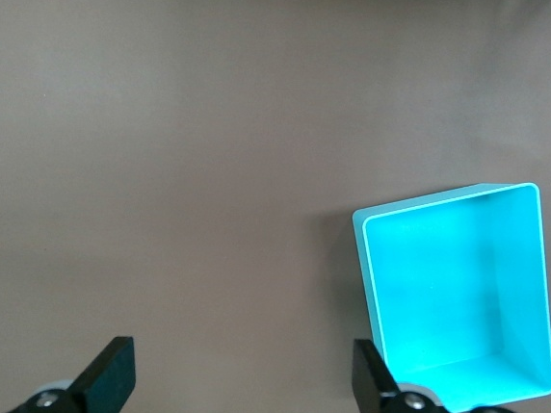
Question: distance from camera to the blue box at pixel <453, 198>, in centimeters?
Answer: About 51.2 centimeters.

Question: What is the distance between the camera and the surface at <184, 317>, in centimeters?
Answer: Depth: 60.9 centimeters.

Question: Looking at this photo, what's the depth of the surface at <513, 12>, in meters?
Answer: Estimated at 0.551 meters.

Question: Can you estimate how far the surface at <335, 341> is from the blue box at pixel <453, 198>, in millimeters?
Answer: Around 301 millimeters.

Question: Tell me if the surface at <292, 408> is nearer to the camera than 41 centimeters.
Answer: Nope

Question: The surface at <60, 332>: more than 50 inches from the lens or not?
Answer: Nope

